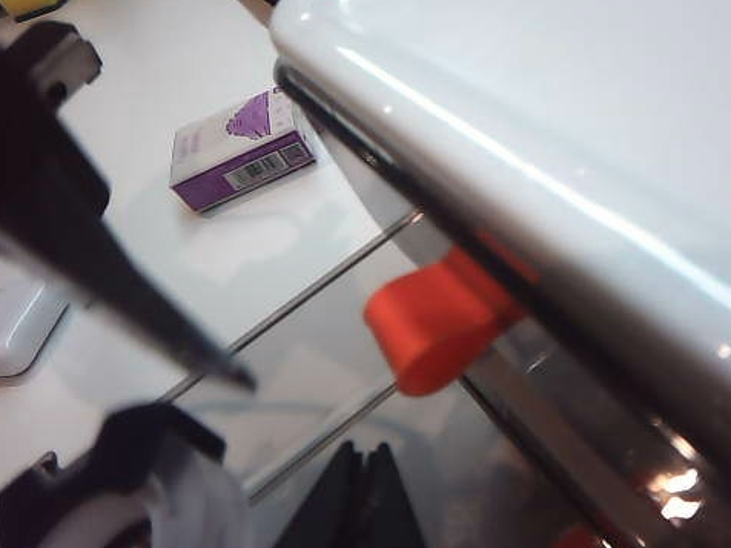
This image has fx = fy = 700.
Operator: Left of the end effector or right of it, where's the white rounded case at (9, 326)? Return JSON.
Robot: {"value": "left"}
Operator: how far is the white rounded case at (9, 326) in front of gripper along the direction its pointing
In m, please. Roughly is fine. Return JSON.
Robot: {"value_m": 0.20}
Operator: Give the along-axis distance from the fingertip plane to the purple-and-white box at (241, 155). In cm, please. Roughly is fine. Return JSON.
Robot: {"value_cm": 26}
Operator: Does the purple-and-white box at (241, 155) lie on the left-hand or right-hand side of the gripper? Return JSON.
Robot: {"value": "left"}
